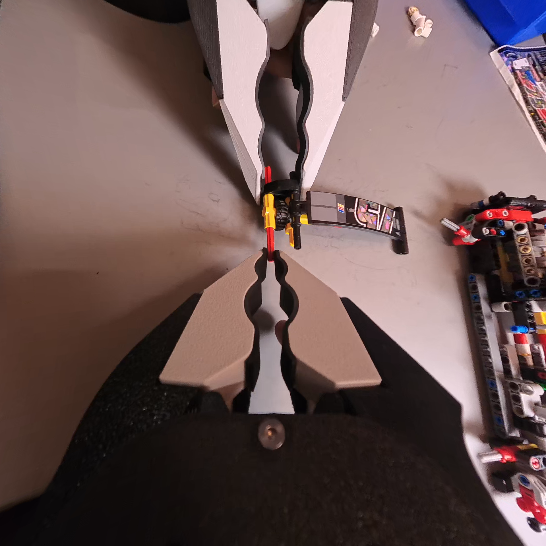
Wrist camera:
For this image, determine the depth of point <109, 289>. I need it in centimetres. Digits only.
14

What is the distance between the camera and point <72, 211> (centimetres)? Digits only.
15

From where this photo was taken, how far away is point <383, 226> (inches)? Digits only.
7

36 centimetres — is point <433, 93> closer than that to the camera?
yes

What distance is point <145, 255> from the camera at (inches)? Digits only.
6

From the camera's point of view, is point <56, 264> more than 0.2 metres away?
no

